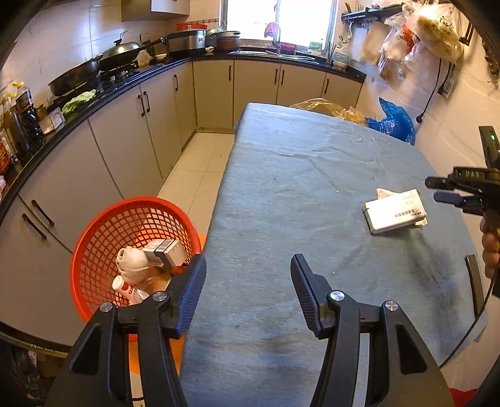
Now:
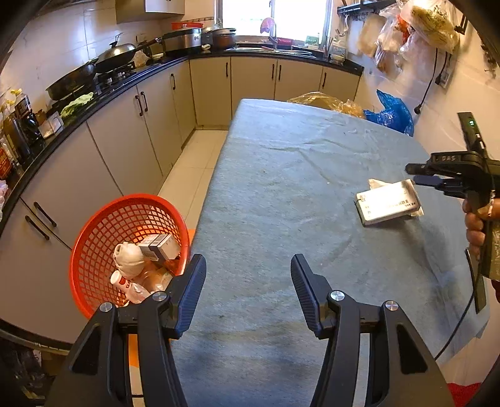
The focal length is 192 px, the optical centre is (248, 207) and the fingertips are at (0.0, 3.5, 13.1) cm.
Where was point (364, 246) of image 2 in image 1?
[372, 255]
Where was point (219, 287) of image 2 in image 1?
[233, 296]
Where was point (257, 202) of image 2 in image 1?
[269, 209]
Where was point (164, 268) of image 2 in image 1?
[168, 273]
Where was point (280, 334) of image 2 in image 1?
[295, 342]
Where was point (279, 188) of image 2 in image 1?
[290, 195]
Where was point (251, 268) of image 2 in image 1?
[265, 277]
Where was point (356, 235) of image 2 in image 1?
[365, 244]
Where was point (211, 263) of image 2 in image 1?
[224, 271]
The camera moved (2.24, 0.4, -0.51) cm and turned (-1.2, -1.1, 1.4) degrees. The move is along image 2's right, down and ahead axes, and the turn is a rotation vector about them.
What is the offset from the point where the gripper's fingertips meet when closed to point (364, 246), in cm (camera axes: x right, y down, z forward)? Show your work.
Same point in image 1: (372, 255)
Lens distortion: too large to triangulate
Depth ≈ 23.3 cm
Right of the camera ≈ 16.4 cm
Down from the camera ≈ 5.5 cm
From the fingertips = (right, down, depth) − fingertips = (16.4, 5.5, 23.3) − (0.0, 3.5, 13.1) = (16.4, 2.0, 10.2) cm
Between the fingers? no
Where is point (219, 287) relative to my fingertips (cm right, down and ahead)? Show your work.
Same point in image 1: (233, 296)
Lens distortion: too large to triangulate
Depth ≈ 19.6 cm
Right of the camera ≈ -3.2 cm
Down from the camera ≈ 8.7 cm
From the fingertips = (right, down, depth) − fingertips = (-3.2, 8.7, 19.6) − (0.0, 3.5, 13.1) = (-3.2, 5.2, 6.5) cm
Between the fingers? no
